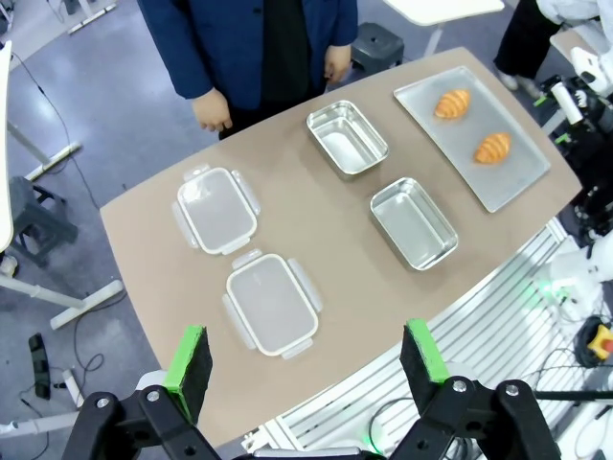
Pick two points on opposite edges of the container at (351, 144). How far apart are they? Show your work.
True size ≈ 18.0 cm
Opposite edges: (323, 108), (369, 168)
Size in the image = √((369 − 323)² + (168 − 108)²) = 76 px
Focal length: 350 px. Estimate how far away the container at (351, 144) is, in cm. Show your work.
Depth = focal length × true size / size in the image = 350 × 18.0 / 76 = 82.9 cm
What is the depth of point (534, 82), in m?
2.13
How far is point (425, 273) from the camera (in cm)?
70.8
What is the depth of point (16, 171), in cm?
176.4
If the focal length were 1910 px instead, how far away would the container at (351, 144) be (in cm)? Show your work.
Depth = focal length × true size / size in the image = 1910 × 18.0 / 76 = 452.4 cm
